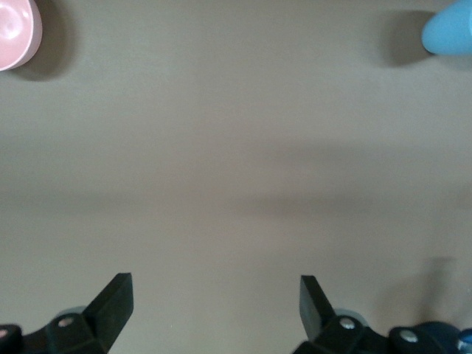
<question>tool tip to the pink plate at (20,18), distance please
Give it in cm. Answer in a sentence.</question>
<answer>The gap is 44.9 cm.</answer>
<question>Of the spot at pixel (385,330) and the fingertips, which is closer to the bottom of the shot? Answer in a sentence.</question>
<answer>The spot at pixel (385,330) is nearer the bottom of the shot than the fingertips.</answer>
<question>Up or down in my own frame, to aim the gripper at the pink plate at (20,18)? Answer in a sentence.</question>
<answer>Go up.</answer>
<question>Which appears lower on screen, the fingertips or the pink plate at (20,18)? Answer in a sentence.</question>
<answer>In the picture, the fingertips appear lower than the pink plate at (20,18).</answer>
